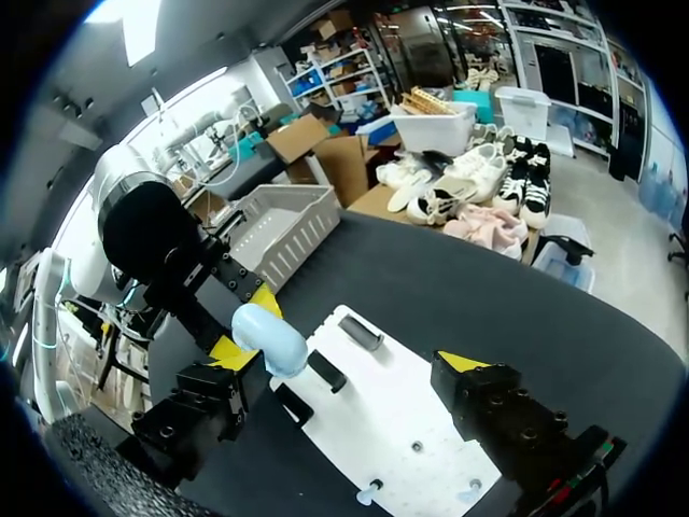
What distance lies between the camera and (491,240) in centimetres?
48.2

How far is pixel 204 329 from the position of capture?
129mm

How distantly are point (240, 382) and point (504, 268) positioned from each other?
32.3 cm

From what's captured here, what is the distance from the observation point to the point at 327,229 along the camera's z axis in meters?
0.45

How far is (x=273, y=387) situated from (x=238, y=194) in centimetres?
116.1

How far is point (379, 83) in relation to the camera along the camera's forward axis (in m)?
2.41

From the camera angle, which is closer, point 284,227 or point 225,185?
point 284,227

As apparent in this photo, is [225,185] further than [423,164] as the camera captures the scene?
Yes

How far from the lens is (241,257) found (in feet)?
1.80

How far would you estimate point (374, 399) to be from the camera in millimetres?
222

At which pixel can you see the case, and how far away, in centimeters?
(270,335), 12.0 centimeters

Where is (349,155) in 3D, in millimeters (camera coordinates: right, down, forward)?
(0, -776, 1398)

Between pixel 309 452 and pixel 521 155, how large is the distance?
1.13 metres

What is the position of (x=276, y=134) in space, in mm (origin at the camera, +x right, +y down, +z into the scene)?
(-428, -800, 1110)

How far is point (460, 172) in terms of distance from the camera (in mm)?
685

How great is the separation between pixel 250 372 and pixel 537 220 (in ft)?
2.49

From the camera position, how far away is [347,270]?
0.37 meters

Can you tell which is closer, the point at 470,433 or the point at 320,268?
the point at 470,433
